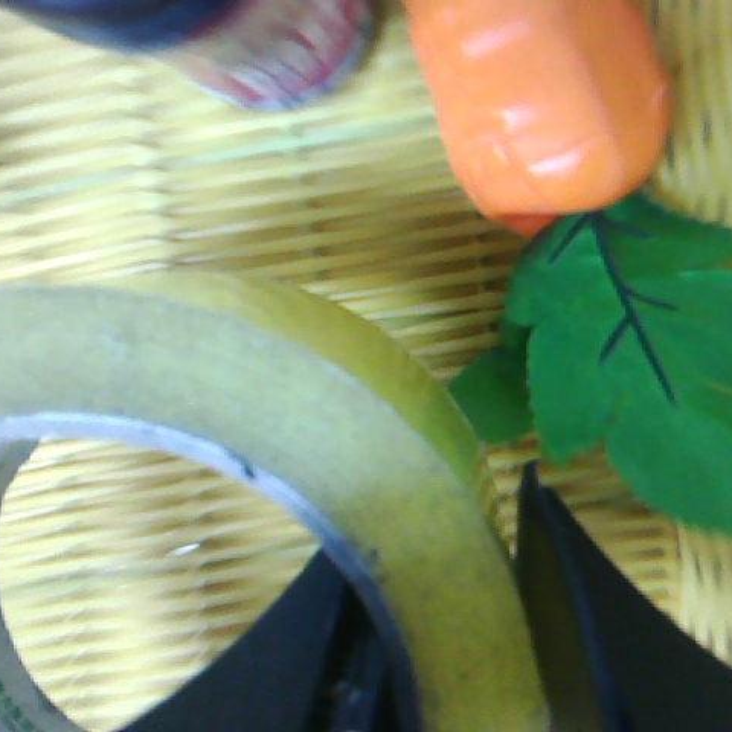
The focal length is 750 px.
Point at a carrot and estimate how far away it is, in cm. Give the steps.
Pixel: (551, 95)
Opposite edges: (440, 126), (656, 57)
Apparent size = √((656 - 440)² + (126 - 57)²) = 227 px
Physical size ≈ 3.9 cm
Distance from the camera = focal length × physical size / apparent size = 750 × 3.9 / 227 = 12.9 cm
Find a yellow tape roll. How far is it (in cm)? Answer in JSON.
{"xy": [249, 377], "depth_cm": 8.2}
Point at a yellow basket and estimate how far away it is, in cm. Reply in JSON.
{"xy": [99, 168], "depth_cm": 17.5}
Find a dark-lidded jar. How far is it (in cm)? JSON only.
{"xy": [263, 54], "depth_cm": 12.8}
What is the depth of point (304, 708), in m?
0.063
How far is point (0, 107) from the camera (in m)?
0.174
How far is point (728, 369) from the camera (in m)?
0.128
